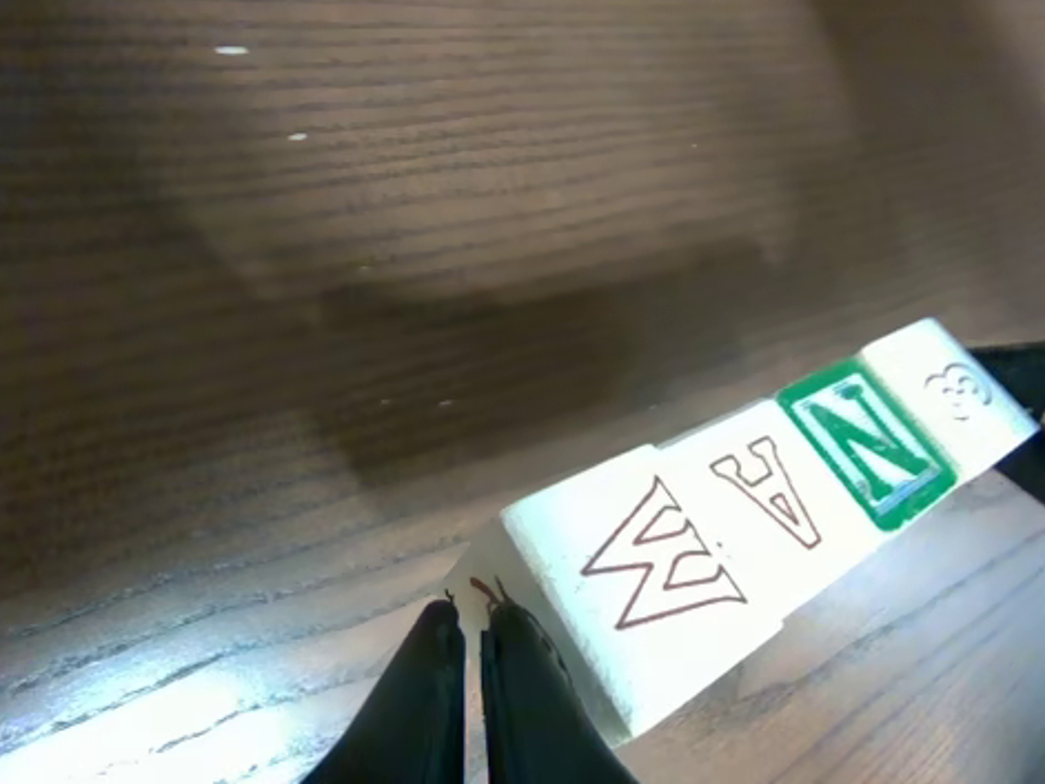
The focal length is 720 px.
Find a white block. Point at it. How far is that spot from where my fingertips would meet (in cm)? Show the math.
Where the fingertips would meet: pixel (467, 641), depth ≈ 9.5 cm
White block: pixel (970, 416), depth ≈ 13.3 cm
Ahead = object depth − fingertip depth = 13.3 − 9.5 = 3.8 cm
Right of the fingertips ≈ 9.3 cm
Down from the fingertips ≈ -2.8 cm
Distance = √(ahead² + right² + down²) = √(3.8² + 9.3² + (-2.8)²) = 10.4 cm
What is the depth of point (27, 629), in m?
0.111
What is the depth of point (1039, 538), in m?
0.302
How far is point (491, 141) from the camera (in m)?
0.155
